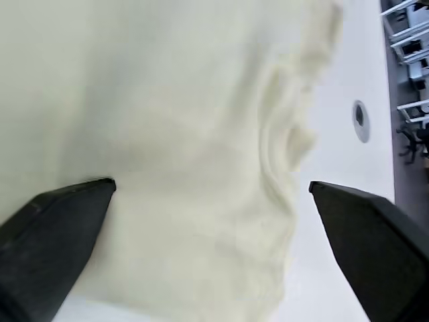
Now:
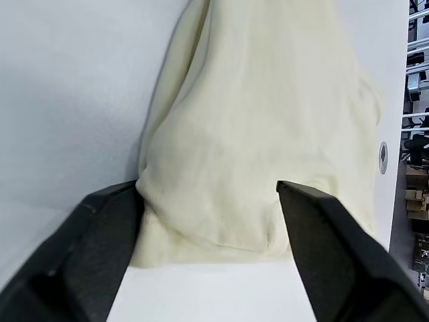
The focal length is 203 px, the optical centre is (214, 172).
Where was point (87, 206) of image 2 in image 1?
on the gripper
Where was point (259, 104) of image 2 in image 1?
out of view
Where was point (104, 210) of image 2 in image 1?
on the gripper
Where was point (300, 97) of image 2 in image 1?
out of view
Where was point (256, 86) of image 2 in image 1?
out of view
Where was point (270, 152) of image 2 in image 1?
out of view
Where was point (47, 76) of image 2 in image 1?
out of view
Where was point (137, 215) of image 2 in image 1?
on the gripper
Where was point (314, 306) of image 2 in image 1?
on the gripper
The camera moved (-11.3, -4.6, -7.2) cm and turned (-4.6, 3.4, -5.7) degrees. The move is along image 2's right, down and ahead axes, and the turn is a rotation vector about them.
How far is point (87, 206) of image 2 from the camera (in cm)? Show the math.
In image 1: it moves with the camera, so can't triangulate
Depth ≈ 6.2 cm
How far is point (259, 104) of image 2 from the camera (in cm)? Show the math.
In image 1: out of view, so can't triangulate
Depth ≈ 12.4 cm
